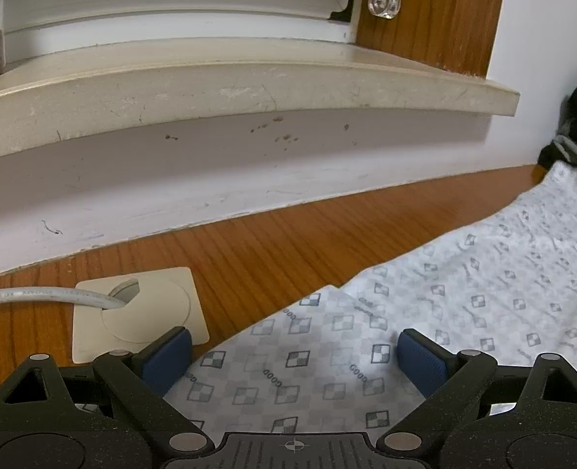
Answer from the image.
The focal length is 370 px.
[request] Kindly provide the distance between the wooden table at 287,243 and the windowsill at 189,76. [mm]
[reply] About 123 millimetres apart.
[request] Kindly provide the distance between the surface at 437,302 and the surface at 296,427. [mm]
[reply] About 107 millimetres apart.
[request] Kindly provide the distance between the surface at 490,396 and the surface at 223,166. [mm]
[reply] About 194 millimetres apart.
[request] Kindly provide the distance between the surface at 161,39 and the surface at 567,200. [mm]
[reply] About 445 millimetres apart.
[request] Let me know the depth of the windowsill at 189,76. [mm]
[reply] I'd say 143 millimetres.
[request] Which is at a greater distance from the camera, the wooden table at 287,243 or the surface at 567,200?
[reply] The surface at 567,200 is further.
